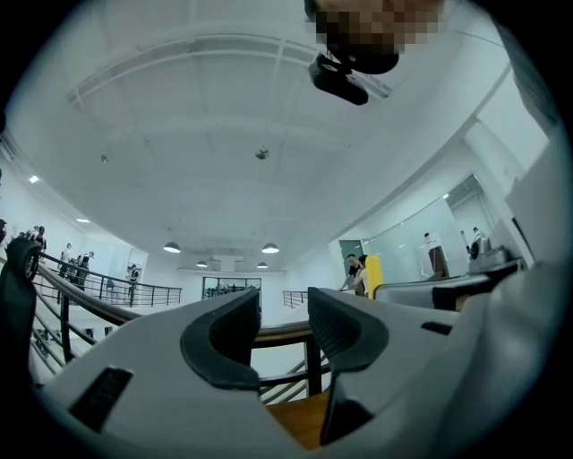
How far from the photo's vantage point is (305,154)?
2253 millimetres

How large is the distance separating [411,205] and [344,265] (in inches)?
89.14

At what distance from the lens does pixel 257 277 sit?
628.1 centimetres

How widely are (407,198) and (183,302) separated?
337.83 inches

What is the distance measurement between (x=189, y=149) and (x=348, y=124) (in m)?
2.676

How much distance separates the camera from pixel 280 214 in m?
3.702

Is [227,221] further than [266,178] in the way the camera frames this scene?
Yes

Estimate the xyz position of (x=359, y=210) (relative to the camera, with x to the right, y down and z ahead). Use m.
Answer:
(1.167, -0.266, 2.004)

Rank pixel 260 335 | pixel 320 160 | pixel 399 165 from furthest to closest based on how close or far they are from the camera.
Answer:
pixel 320 160, pixel 399 165, pixel 260 335

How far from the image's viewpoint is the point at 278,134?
189.7 cm

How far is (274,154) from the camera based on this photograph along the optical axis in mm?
2212

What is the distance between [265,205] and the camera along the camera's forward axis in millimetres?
3338

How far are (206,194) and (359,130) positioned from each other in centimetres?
328.4

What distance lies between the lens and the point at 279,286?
6410mm

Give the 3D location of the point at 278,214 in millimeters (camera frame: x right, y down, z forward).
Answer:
(-217, -334, 3694)

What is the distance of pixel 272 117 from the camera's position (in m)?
1.646

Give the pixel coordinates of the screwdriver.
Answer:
(373, 275)

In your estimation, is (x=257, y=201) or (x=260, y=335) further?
(x=257, y=201)
